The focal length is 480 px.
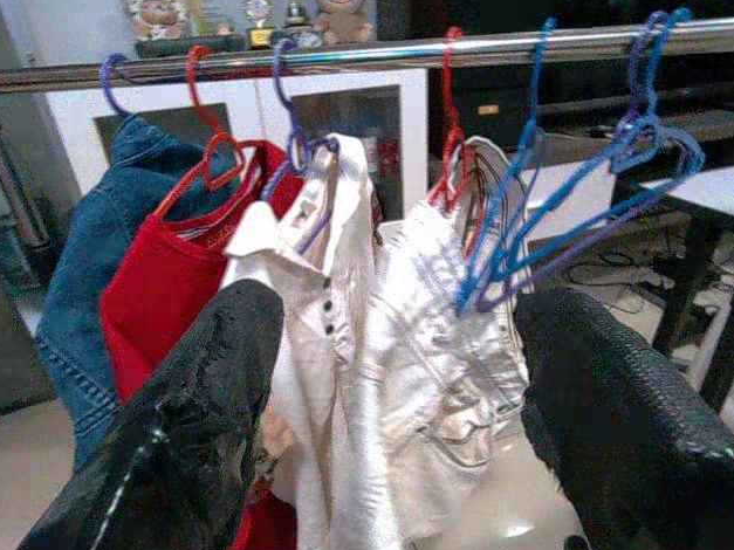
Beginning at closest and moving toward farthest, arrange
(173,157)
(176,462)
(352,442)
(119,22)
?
(176,462) < (352,442) < (173,157) < (119,22)

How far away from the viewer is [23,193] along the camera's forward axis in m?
0.469

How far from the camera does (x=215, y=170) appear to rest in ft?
1.342

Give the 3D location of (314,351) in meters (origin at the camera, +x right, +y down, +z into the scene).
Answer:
(-0.037, 0.053, 0.332)

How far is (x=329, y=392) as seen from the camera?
0.333m

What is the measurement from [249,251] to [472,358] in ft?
0.620

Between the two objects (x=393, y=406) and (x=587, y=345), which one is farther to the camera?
(x=393, y=406)

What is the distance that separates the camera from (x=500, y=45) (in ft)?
1.109

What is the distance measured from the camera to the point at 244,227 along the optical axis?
31.9 centimetres

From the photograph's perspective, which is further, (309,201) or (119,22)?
(119,22)

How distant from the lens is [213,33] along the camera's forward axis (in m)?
1.082

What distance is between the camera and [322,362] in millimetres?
333

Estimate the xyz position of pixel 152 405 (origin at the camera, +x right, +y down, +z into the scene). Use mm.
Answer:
(-28, 17, 62)

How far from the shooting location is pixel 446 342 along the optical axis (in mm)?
351

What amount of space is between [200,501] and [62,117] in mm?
964

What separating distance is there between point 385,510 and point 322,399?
0.270 ft

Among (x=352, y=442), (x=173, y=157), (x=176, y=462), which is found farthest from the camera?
(x=173, y=157)

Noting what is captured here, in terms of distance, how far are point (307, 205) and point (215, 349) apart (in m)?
0.324

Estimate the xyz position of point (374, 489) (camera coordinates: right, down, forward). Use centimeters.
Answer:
(0.4, 13.5, 29.9)

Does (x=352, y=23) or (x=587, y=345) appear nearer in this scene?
(x=587, y=345)

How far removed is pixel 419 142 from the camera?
103.5 centimetres

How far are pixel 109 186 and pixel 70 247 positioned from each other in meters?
0.055

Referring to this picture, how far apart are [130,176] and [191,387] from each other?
1.206ft
